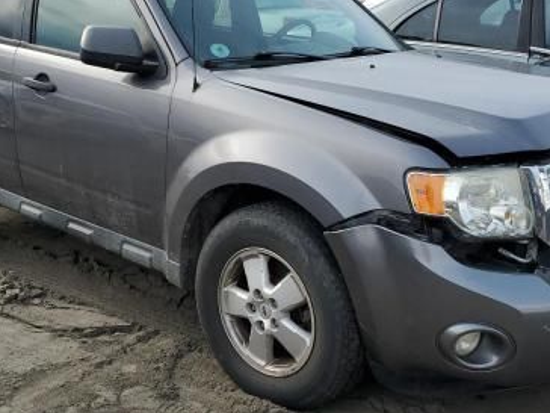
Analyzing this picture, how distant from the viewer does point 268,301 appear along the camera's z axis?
10.6 ft

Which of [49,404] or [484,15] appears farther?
[484,15]

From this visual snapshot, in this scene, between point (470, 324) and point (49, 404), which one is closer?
point (470, 324)

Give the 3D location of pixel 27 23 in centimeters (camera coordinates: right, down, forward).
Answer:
(-127, -94, 427)

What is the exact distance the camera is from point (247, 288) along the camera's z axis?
133 inches

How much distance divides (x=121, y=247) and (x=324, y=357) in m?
1.28

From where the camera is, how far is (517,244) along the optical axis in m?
2.90

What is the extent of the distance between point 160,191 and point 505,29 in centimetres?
346

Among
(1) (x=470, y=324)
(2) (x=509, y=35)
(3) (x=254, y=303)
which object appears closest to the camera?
(1) (x=470, y=324)

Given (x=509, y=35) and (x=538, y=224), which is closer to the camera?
(x=538, y=224)

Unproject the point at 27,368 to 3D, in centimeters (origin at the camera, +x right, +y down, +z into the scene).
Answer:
(-108, 71, 369)

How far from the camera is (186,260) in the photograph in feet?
11.8

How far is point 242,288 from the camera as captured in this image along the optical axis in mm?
3408

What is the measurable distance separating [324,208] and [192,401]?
1.04 m

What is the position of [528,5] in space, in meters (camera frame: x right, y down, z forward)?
(1.79, -1.43, 5.92)

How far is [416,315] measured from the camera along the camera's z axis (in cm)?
283

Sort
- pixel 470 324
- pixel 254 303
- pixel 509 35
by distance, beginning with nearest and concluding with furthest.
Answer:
pixel 470 324 < pixel 254 303 < pixel 509 35

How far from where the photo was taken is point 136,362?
3751 millimetres

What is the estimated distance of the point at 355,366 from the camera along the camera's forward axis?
3.09 metres

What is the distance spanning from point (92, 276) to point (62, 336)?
788 mm

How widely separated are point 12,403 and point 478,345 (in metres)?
1.85

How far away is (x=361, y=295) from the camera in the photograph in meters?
2.92

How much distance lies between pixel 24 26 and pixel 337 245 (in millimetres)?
2299
